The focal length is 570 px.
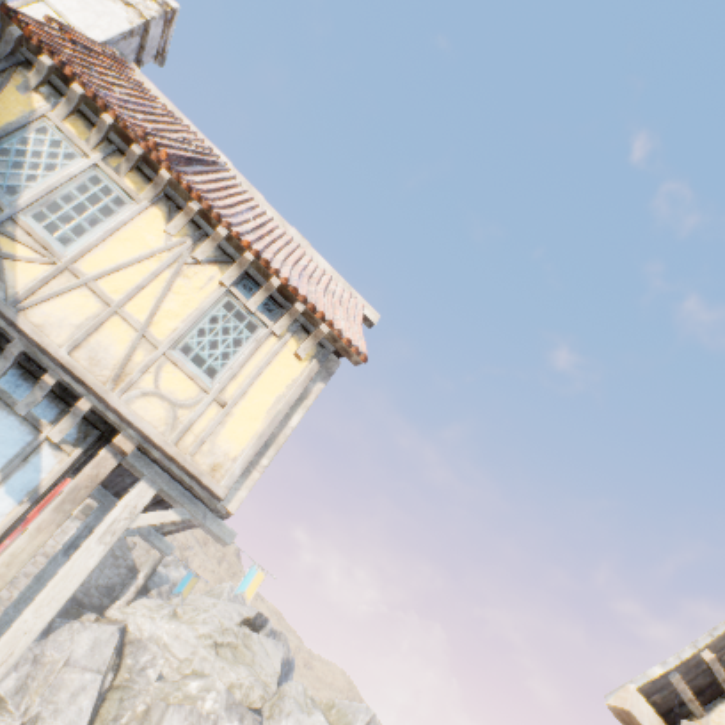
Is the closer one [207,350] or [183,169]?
[207,350]

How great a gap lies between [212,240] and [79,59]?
3434mm

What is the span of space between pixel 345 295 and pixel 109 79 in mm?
5658

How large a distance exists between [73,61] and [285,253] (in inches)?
172

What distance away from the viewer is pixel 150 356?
7.26m

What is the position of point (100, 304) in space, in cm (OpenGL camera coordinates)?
(-335, 73, -710)

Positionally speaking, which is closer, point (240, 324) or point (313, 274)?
point (240, 324)

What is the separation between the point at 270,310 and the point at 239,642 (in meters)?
41.8

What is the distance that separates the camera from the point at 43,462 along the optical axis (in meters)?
6.69

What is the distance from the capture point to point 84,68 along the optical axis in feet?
27.1

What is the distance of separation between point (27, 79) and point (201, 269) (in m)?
3.33

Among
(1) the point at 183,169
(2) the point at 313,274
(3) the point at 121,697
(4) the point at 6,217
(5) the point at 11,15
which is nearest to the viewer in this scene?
(4) the point at 6,217

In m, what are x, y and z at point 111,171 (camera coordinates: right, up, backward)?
(-3.50, 2.64, -7.74)

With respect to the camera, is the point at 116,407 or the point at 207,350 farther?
the point at 207,350

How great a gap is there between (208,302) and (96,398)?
79.8 inches

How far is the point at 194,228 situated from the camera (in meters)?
8.26

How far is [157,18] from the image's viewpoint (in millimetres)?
11398

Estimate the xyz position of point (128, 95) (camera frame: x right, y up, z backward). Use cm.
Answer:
(-391, 445, -932)

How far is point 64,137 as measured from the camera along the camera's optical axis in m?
7.55

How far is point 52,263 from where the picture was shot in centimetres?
691

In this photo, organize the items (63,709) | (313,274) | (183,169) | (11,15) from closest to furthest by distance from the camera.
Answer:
(11,15), (183,169), (313,274), (63,709)

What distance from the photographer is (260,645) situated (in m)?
44.2

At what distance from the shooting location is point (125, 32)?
10813 mm
